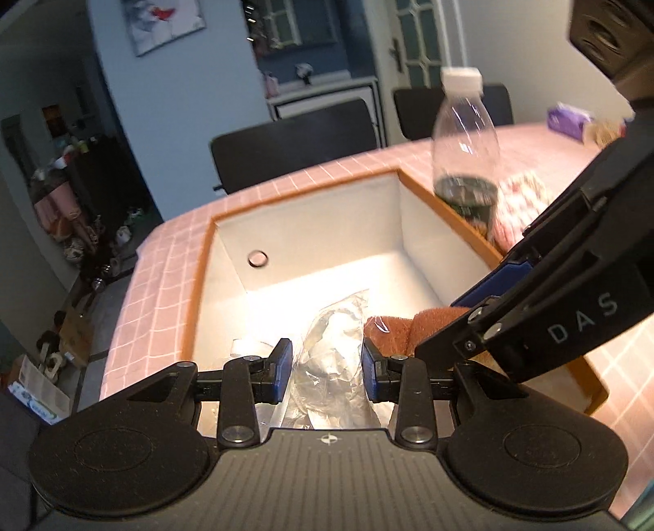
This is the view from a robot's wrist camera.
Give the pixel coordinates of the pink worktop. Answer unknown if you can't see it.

(164, 265)

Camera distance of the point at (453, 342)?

around 11.6 centimeters

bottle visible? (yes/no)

yes

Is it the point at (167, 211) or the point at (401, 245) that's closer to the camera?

the point at (401, 245)

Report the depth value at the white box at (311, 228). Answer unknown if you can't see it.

around 33.9 centimeters

